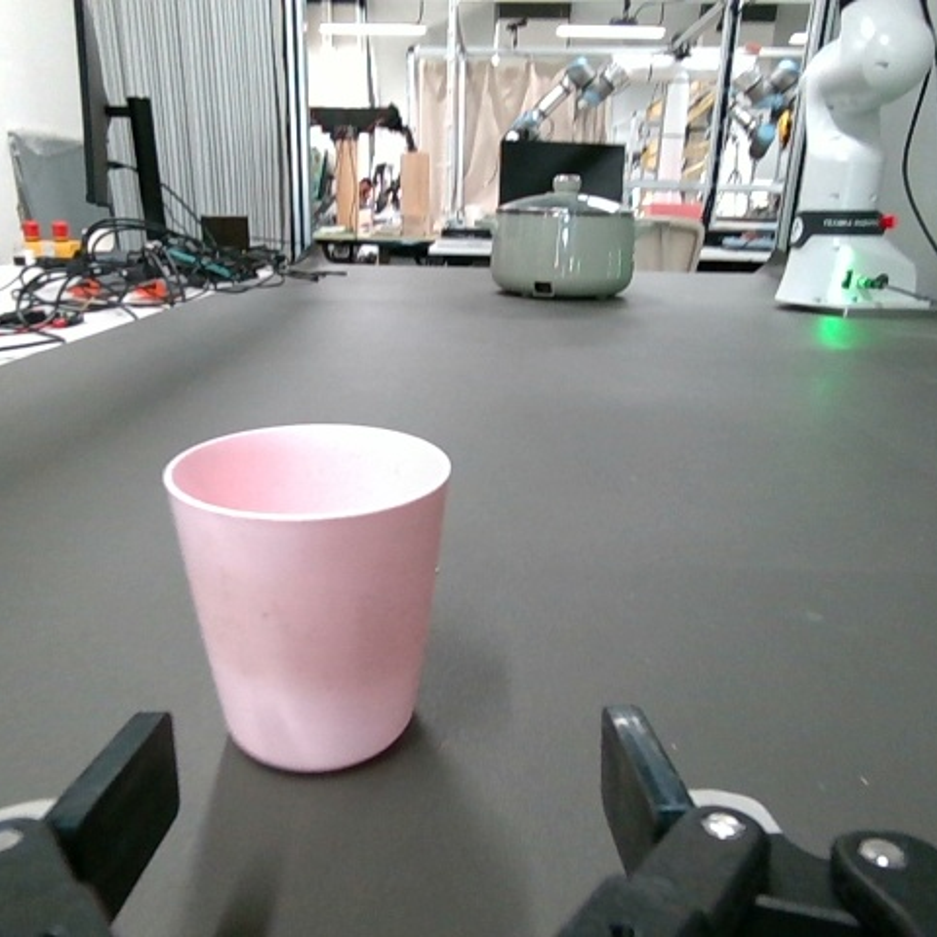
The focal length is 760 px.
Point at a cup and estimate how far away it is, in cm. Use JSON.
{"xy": [311, 592], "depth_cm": 17.7}
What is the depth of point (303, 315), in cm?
104.2
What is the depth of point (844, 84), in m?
1.054
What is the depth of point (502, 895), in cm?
17.1
